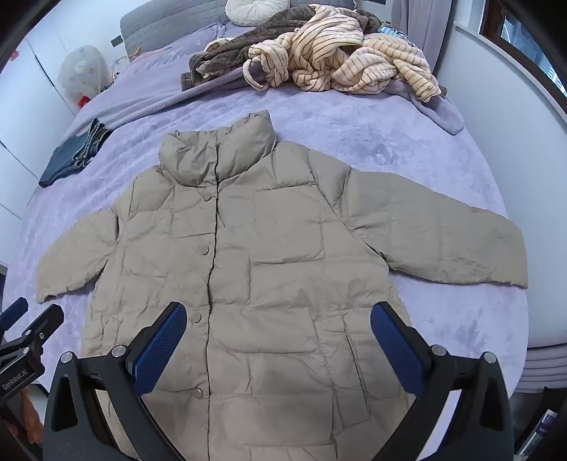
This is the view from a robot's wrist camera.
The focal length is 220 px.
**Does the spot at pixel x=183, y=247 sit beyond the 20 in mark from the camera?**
no

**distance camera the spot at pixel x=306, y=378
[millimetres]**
about 217 mm

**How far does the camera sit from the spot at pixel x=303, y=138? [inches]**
about 15.8 in

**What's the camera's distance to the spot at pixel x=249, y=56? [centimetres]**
about 41.6 cm

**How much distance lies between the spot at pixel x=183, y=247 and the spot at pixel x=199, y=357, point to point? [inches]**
about 6.9 in

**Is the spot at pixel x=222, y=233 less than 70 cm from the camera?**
yes

